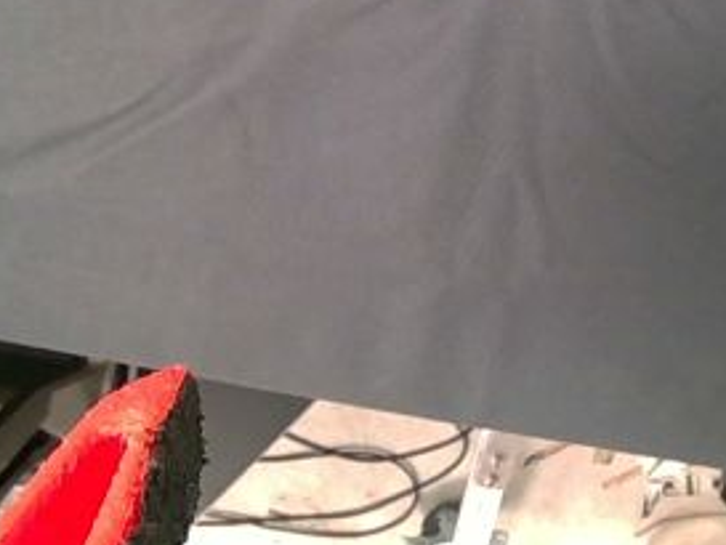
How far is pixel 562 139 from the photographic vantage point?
29.3cm

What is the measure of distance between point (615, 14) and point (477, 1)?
3.8cm

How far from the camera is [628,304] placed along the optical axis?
12.49 inches

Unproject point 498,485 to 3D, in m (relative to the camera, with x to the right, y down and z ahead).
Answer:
(0.173, 0.267, 1.333)

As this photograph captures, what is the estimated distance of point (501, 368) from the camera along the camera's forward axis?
1.084 feet

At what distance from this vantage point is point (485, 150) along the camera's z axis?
296mm

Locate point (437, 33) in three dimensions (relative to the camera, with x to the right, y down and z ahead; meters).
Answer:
(0.021, -0.067, 0.280)

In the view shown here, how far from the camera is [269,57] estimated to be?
0.286m

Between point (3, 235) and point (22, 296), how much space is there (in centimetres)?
2.1

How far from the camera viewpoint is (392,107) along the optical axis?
0.955 feet

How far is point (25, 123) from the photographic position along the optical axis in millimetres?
299

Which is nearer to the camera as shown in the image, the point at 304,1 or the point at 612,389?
the point at 304,1

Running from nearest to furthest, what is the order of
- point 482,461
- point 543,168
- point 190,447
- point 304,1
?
point 190,447 → point 304,1 → point 543,168 → point 482,461

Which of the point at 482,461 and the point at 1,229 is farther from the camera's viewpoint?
the point at 482,461

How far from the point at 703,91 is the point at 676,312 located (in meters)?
0.072

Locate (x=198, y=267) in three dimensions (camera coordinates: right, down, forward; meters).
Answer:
(-0.050, -0.002, 0.319)

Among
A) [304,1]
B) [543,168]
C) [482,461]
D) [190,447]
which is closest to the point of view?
[190,447]

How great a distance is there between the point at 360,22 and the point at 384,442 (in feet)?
3.973

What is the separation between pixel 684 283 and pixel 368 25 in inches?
4.92

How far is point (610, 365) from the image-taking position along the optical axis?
1.075ft

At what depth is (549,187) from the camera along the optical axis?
0.986 feet

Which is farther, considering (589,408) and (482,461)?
(482,461)

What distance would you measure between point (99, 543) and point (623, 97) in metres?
0.240
